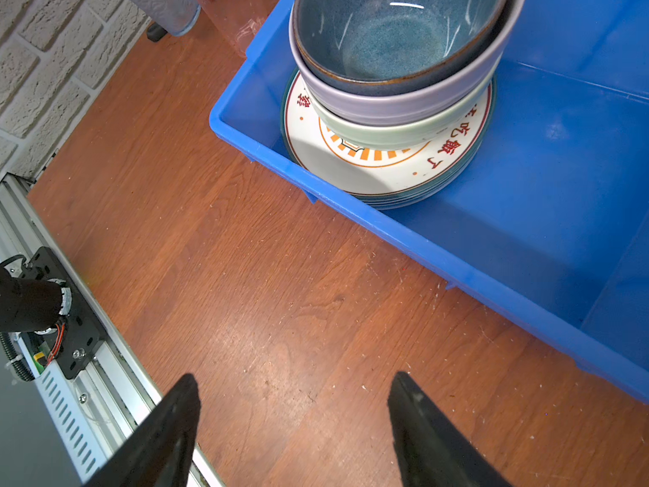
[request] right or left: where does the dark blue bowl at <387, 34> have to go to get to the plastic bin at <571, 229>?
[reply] Right.
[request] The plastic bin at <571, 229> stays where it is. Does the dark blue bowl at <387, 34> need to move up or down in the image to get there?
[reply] Down.
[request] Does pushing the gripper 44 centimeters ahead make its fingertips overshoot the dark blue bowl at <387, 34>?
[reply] Yes.
